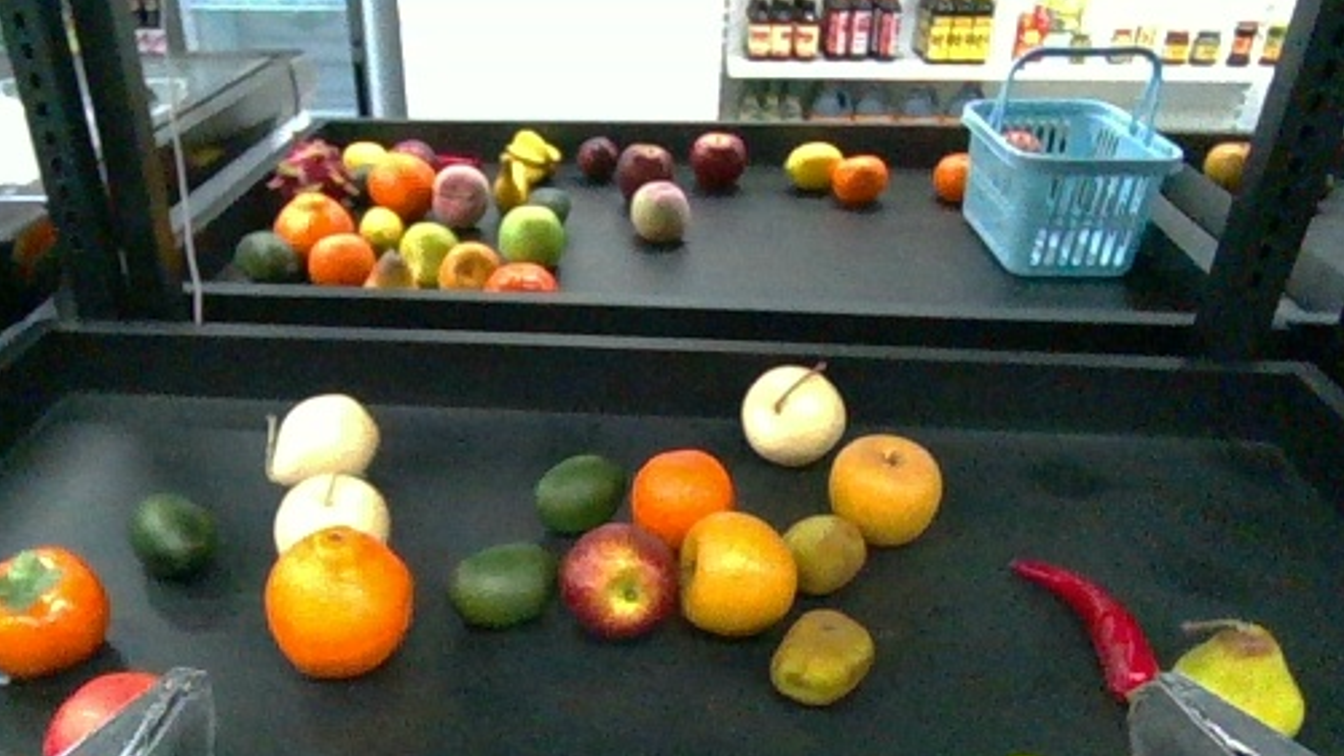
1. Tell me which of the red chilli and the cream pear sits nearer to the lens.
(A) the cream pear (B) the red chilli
B
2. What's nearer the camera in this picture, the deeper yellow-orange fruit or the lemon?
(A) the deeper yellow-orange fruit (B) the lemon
A
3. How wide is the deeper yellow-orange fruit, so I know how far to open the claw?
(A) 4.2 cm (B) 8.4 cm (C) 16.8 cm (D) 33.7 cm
B
